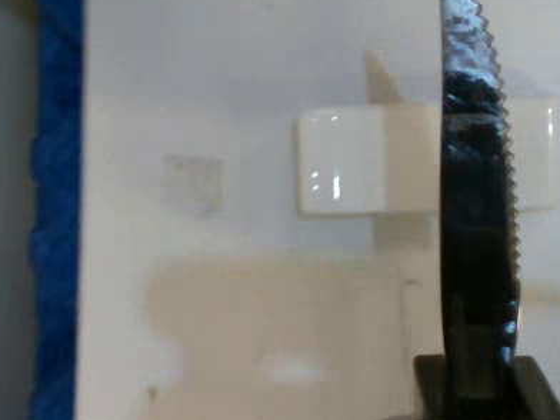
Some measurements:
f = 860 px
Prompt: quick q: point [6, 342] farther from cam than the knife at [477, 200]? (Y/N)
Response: Y

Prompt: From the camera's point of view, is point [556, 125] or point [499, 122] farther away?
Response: point [556, 125]

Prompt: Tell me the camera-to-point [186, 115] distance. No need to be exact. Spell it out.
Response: twenty-eight centimetres

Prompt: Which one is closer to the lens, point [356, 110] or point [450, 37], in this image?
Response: point [450, 37]

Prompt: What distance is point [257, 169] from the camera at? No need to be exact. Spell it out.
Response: twenty-seven centimetres

